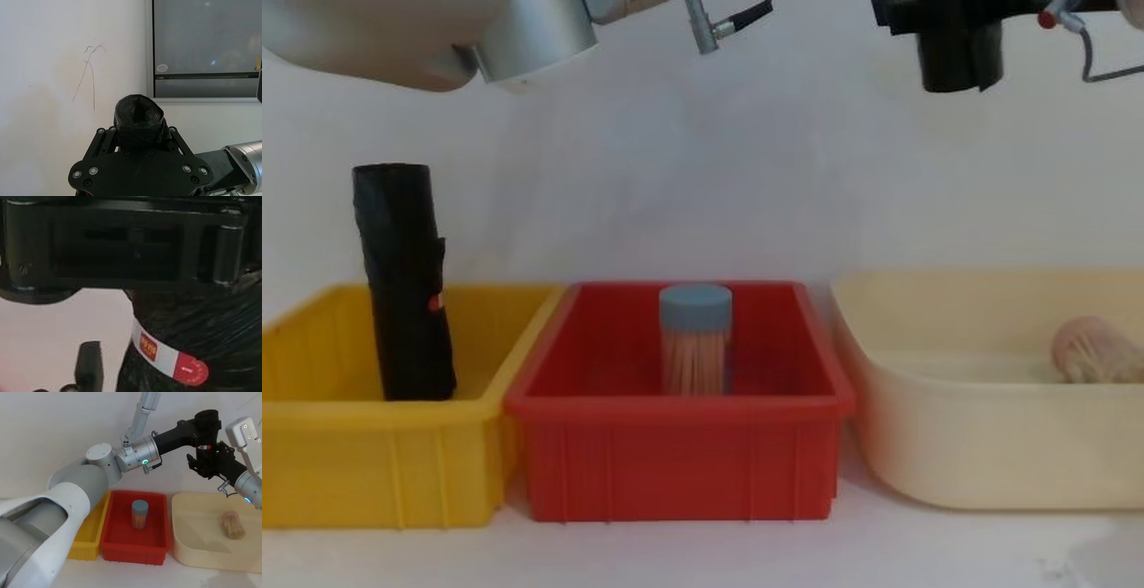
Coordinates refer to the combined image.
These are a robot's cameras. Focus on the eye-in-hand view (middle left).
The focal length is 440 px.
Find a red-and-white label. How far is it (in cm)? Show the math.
Position in the image: (170, 355)
Edge pixels: (132, 336), (204, 381)
Size in the image = sqrt((204 - 132)^2 + (381 - 336)^2) = 85 px
Real size: about 2.8 cm
Depth = focal length * real size / size in the image = 440 * 2.8 / 85 = 14.5 cm
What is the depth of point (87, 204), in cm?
9.0
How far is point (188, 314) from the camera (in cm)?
13.1
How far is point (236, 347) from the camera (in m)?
0.136
